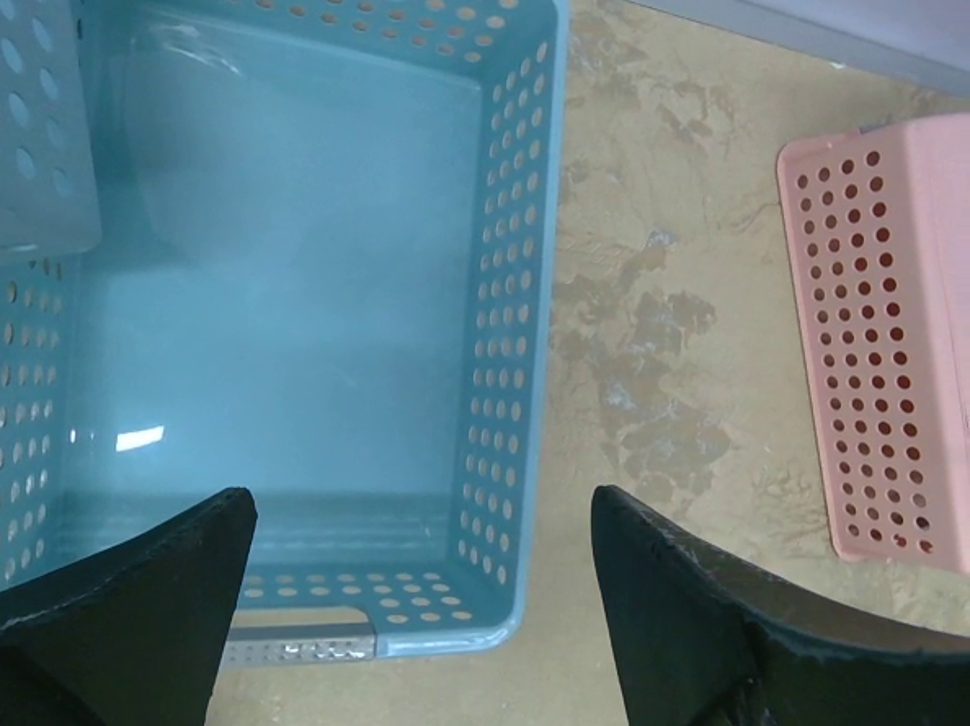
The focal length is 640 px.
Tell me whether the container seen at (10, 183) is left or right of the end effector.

left

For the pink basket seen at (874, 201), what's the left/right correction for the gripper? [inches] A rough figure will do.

right by 10

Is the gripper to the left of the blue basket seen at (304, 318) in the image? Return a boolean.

False

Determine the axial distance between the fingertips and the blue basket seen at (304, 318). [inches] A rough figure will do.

6

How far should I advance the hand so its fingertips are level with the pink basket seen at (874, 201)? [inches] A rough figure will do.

10

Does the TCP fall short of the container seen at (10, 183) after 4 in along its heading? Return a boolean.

False

